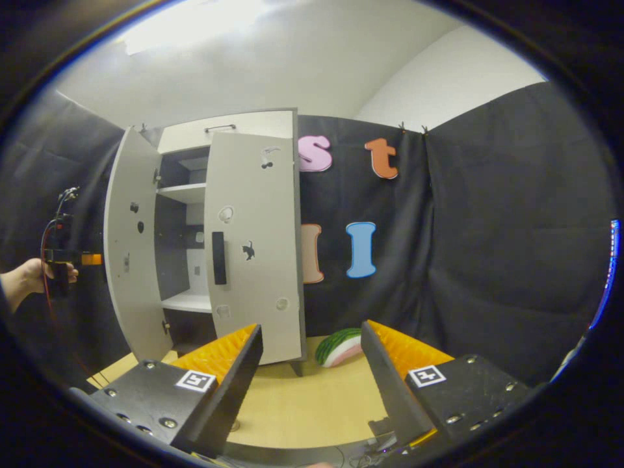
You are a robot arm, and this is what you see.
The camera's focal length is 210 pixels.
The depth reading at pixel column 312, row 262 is 39 inches.
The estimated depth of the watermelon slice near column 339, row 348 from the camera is 28 inches.
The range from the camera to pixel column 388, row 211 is 41 inches.
